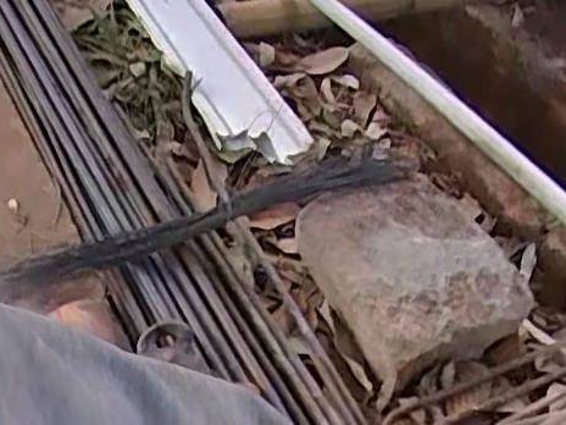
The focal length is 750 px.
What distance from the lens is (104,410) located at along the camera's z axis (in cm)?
26.9

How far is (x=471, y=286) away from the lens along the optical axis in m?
0.683

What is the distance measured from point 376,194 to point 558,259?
8.40 inches

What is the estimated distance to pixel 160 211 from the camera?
2.377 ft

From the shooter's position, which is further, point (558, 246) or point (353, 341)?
point (558, 246)

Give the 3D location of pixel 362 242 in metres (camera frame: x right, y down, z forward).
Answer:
(0.073, 0.028, 0.697)

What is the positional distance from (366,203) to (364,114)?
6.28 inches

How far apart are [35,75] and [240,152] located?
0.247 metres

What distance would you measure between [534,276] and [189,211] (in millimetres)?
371

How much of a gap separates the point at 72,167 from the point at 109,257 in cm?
12.3

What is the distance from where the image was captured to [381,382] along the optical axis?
68.1 cm

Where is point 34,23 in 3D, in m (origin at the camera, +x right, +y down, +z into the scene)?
(-0.289, -0.220, 0.866)

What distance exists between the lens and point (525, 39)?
48.69 inches

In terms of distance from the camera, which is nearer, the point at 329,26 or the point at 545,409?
the point at 545,409

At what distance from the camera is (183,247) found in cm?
69.4

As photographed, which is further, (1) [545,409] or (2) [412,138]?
(2) [412,138]

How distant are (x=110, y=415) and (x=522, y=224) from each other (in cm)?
63.0

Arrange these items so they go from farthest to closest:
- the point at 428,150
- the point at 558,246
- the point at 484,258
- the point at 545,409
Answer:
1. the point at 428,150
2. the point at 558,246
3. the point at 484,258
4. the point at 545,409

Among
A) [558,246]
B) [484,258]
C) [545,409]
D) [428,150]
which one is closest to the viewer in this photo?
[545,409]

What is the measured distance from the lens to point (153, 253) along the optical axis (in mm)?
699

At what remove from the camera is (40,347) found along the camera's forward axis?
0.258m

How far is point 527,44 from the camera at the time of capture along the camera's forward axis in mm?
1246

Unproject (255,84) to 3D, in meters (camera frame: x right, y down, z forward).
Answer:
(-0.029, -0.134, 0.787)
